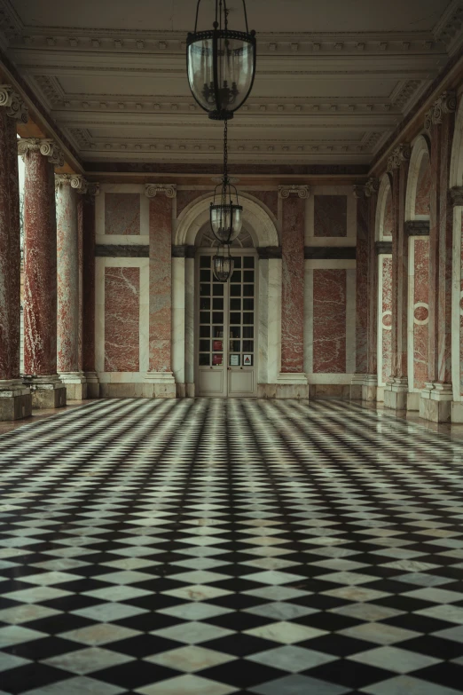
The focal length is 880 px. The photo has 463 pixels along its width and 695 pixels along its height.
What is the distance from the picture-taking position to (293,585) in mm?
4551

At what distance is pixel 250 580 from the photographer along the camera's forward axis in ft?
15.3

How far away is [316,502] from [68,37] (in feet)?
33.0

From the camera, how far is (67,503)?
23.1 feet

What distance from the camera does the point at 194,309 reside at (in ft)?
77.5

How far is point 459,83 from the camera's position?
14477 millimetres

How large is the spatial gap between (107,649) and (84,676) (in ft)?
1.05

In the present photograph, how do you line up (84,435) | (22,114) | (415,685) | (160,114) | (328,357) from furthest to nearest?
(328,357) → (160,114) → (22,114) → (84,435) → (415,685)

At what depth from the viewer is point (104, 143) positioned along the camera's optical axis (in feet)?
70.2

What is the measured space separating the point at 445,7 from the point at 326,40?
6.83 ft

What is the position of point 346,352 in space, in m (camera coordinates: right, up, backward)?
(3.02, -0.14, -23.25)

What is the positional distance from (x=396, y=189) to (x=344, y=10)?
6.79 m

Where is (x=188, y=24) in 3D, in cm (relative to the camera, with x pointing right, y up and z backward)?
(-67, 504, -1379)

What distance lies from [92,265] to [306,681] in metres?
20.5

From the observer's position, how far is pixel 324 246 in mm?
23250

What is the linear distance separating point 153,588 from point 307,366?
18950 millimetres

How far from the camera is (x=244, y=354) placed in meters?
23.7

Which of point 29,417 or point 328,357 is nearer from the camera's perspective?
point 29,417

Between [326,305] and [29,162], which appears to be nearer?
[29,162]

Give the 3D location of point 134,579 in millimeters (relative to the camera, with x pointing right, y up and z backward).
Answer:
(-510, -1215, -4637)

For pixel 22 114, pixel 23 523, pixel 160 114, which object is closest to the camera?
pixel 23 523

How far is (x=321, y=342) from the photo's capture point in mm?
23219
